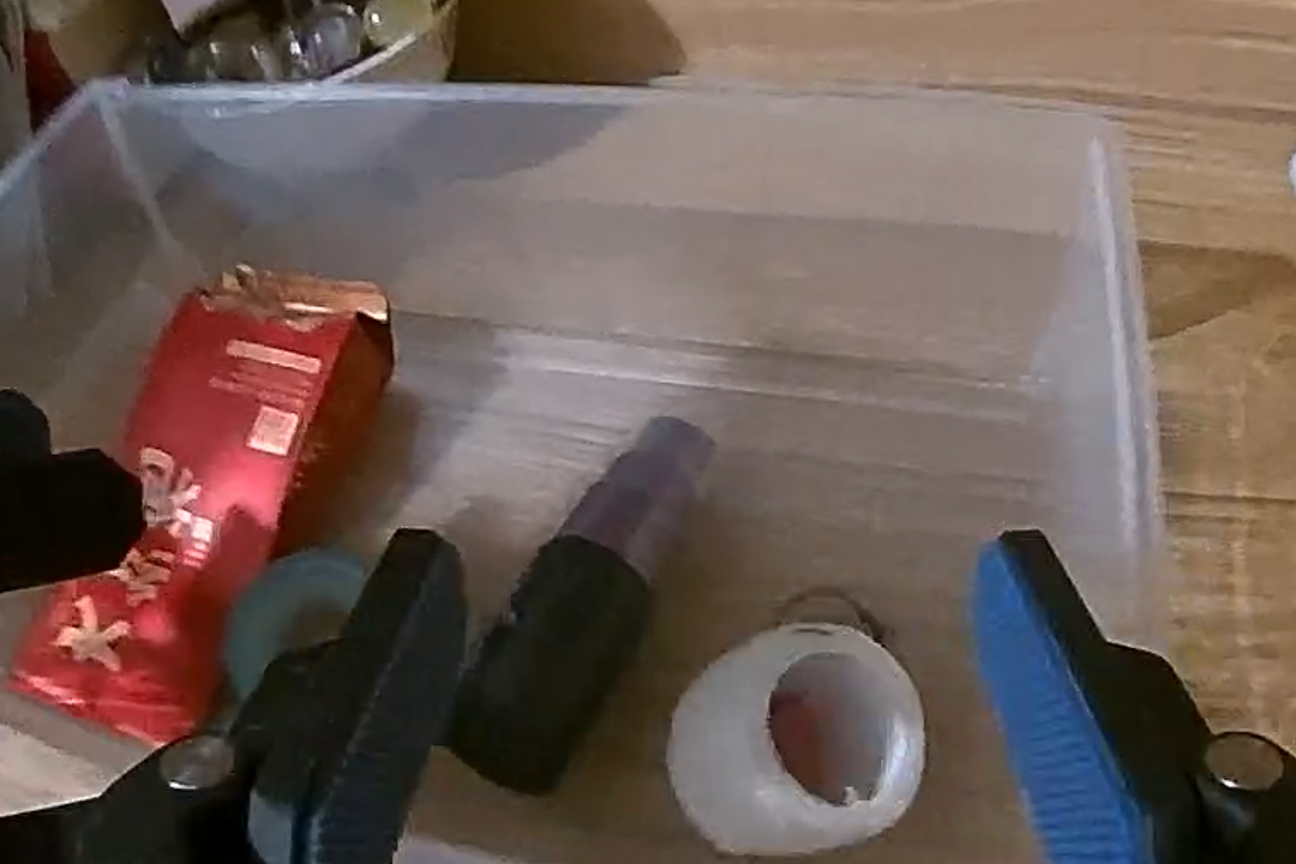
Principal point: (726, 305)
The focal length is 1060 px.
Query: pos of the dark bottle relative to cam, x right, y forward, z up, in centimetres
Result: (-2.6, 18.1, -6.3)
Query: Suppose the camera sits at the origin with axes x right, y forward, z up. Where, in centimetres, is the red packet?
Result: (-10.4, 23.4, -1.9)
